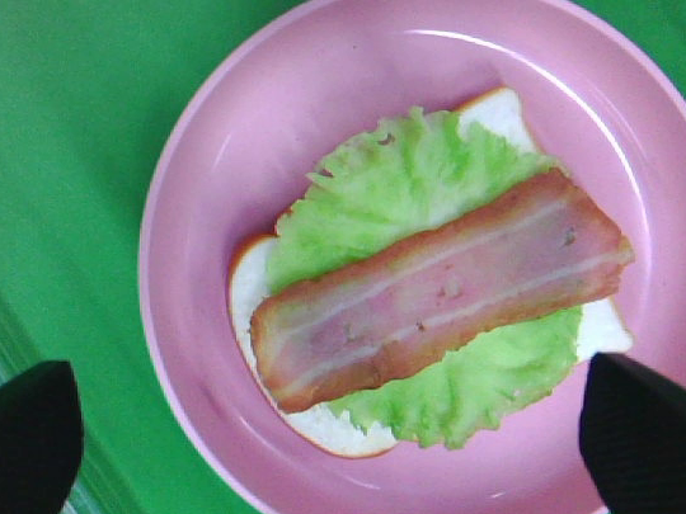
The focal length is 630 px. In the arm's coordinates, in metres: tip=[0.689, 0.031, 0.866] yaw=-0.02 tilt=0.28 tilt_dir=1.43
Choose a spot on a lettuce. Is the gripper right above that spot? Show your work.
Lettuce: pixel (407, 175)
Going straight down, the gripper lands at: (314, 301)
Offset right in the image: about 0.032 m
Offset up in the image: about 0.046 m
Image right, in the arm's axes = (cos(yaw), sin(yaw)) = (cos(-0.02), sin(-0.02)) = (1.000, -0.020)
Image up, in the arm's axes = (-sin(yaw), cos(yaw)) = (0.020, 1.000)
Move = offset right * image right + offset up * image up = 0.032 * (1.000, -0.020) + 0.046 * (0.020, 1.000) = (0.033, 0.045) m
New position = tip + move = (0.689, 0.031) + (0.033, 0.045) = (0.722, 0.076) m
Length of the move = sqrt(0.033^2 + 0.045^2) = 0.056 m
Lined up (within 0.02 m)? 0.056 >= 0.02, so no
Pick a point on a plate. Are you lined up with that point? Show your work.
Plate: pixel (374, 48)
Going straight down, the gripper lands at: (314, 301)
Offset right in the image: about 0.020 m
Offset up in the image: about 0.091 m
Image right, in the arm's axes = (cos(yaw), sin(yaw)) = (cos(-0.02), sin(-0.02)) = (1.000, -0.020)
Image up, in the arm's axes = (-sin(yaw), cos(yaw)) = (0.020, 1.000)
Move = offset right * image right + offset up * image up = 0.020 * (1.000, -0.020) + 0.091 * (0.020, 1.000) = (0.022, 0.091) m
New position = tip + move = (0.689, 0.031) + (0.022, 0.091) = (0.711, 0.122) m
Length of the move = sqrt(0.022^2 + 0.091^2) = 0.094 m
Lined up (within 0.02 m)? 0.094 >= 0.02, so no
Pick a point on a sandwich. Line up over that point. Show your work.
Sandwich: pixel (422, 298)
Going straight down, the gripper lands at: (314, 301)
Offset right in the image: about 0.039 m
Offset up in the image: about 0.002 m
Image right, in the arm's axes = (cos(yaw), sin(yaw)) = (cos(-0.02), sin(-0.02)) = (1.000, -0.020)
Image up, in the arm's axes = (-sin(yaw), cos(yaw)) = (0.020, 1.000)
Move = offset right * image right + offset up * image up = 0.039 * (1.000, -0.020) + 0.002 * (0.020, 1.000) = (0.039, 0.001) m
New position = tip + move = (0.689, 0.031) + (0.039, 0.001) = (0.728, 0.032) m
Length of the move = sqrt(0.039^2 + 0.001^2) = 0.039 m
Lined up already (within 0.02 m)? 0.039 >= 0.02, so no
